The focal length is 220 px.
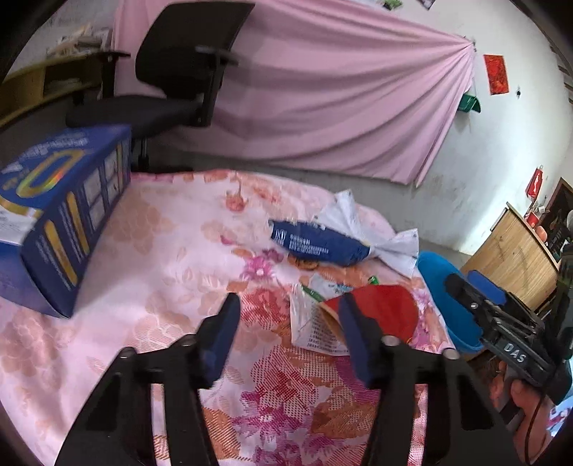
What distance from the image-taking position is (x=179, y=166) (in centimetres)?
102.9

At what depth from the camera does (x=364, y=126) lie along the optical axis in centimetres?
93.5

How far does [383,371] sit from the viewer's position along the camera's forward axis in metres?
0.062

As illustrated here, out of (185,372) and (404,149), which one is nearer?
(185,372)

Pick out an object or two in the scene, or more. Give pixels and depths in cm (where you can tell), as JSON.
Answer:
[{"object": "wooden cabinet", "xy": [512, 258]}, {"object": "pink curtain", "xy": [340, 89], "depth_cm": 82.5}, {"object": "black office chair", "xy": [178, 72], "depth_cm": 59.1}, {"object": "red paper cup", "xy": [379, 308], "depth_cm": 14.1}, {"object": "blue cardboard box", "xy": [60, 204]}, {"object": "printed leaflet", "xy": [311, 326], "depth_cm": 13.1}]

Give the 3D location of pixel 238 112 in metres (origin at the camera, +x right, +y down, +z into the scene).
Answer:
(-0.219, -0.580, 0.847)

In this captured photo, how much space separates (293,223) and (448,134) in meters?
1.480

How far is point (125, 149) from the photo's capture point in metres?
0.167

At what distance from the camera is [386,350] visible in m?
0.069

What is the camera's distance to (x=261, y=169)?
1127mm

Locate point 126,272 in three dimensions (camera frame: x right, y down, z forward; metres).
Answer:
(-0.120, 0.023, 0.132)

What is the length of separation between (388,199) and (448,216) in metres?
0.712

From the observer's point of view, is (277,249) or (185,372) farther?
(277,249)

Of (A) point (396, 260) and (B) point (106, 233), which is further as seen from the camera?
(A) point (396, 260)

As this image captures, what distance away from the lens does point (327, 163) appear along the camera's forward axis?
1.078m

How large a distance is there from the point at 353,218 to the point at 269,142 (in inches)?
31.83

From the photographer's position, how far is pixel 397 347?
69 millimetres

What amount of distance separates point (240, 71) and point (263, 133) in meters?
0.324
